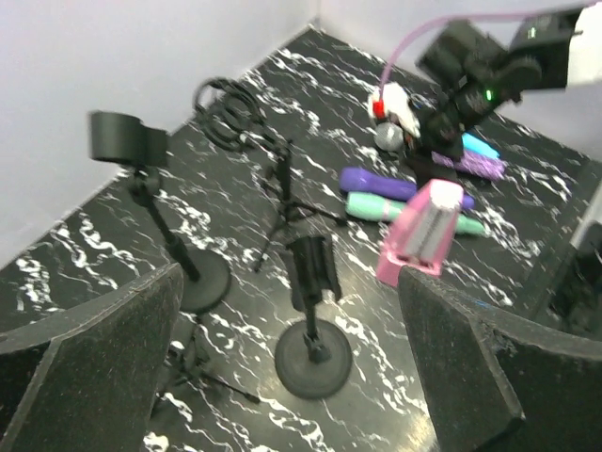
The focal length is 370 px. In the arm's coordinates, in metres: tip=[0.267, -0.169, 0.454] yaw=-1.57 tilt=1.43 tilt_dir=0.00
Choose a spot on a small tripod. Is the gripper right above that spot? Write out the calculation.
Small tripod: at (292, 206)
Spot straight below the gripper: (298, 402)
Offset right in the picture ≈ -0.008 m
Offset up in the picture ≈ 0.274 m
Picture right, in the arm's axes = (cos(yaw), sin(yaw)) = (cos(-1.57), sin(-1.57)) = (0.001, -1.000)
Picture up, in the arm's axes = (-sin(yaw), cos(yaw)) = (1.000, 0.001)
Move = offset right * picture right + offset up * picture up = -0.008 * (0.001, -1.000) + 0.274 * (1.000, 0.001) = (0.274, 0.008) m
New position = tip + move = (0.267, -0.169) + (0.274, 0.008) = (0.541, -0.161) m
Length of the move = sqrt(0.274^2 + 0.008^2) = 0.274 m
Lined up (within 0.02 m)? 0.274 >= 0.02, so no
